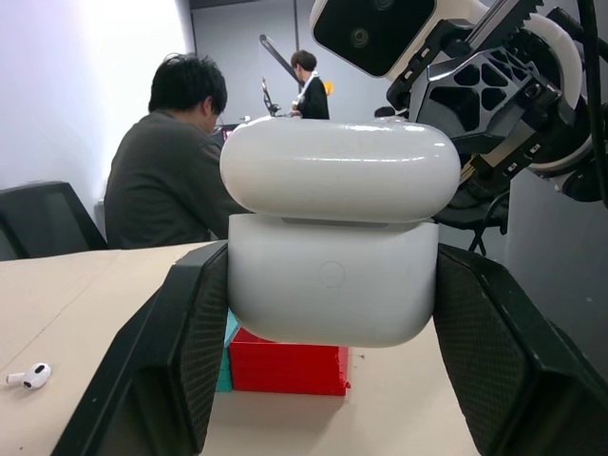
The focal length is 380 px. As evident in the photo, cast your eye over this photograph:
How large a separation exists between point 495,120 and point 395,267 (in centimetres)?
6.4

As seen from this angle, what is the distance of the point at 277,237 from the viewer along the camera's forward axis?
8.4 centimetres

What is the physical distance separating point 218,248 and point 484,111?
8.5cm

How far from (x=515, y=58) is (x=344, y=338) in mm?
108

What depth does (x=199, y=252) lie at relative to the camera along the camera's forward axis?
0.298 ft

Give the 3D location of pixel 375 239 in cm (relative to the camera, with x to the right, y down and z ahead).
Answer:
(1.6, 0.2, 8.2)

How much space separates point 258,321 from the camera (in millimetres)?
86

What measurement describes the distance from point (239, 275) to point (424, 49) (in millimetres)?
117

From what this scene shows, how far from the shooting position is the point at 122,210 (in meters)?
0.894

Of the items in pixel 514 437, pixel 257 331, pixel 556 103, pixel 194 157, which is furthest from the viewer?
pixel 194 157

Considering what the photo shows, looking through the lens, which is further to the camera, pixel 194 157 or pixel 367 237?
pixel 194 157

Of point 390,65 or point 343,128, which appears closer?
point 343,128

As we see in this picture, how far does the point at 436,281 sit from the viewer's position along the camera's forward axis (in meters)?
0.089

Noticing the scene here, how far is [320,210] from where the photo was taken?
81mm

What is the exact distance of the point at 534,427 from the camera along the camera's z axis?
0.060m

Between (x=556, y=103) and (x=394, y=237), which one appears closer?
(x=394, y=237)

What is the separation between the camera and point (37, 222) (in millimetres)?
886

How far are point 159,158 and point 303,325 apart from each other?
90.3 cm

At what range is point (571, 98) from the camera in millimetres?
125

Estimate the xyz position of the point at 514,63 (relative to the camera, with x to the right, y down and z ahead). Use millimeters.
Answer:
(69, -54, 118)

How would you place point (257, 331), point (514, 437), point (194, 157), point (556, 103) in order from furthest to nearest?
point (194, 157) → point (556, 103) → point (257, 331) → point (514, 437)

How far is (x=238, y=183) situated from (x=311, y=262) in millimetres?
23

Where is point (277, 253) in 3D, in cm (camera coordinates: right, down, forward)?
(-0.5, 0.5, 8.3)
